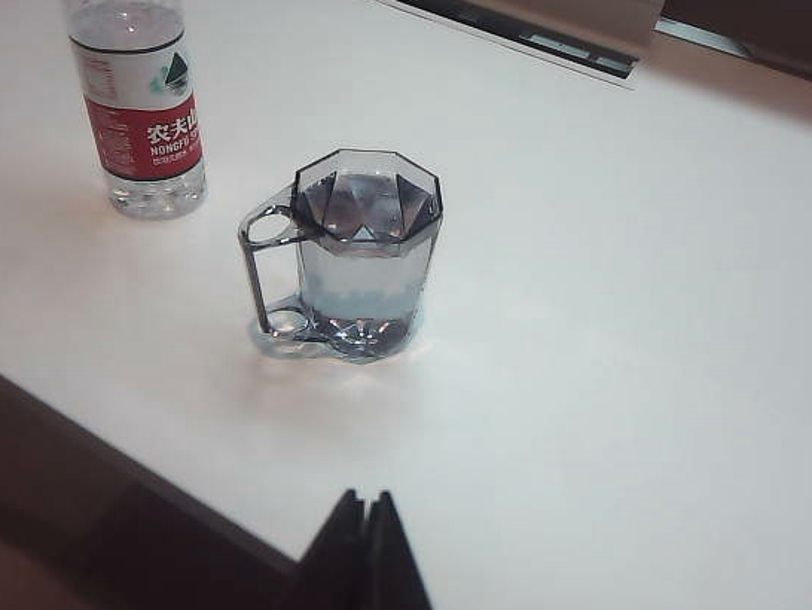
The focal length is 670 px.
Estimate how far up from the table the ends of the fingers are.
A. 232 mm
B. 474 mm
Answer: A
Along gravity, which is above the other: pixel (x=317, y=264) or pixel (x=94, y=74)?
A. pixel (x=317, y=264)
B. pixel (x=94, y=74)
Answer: B
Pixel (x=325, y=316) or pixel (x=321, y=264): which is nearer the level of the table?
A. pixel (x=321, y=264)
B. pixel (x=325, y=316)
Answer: B
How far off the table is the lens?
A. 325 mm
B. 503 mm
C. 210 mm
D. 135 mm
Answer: A
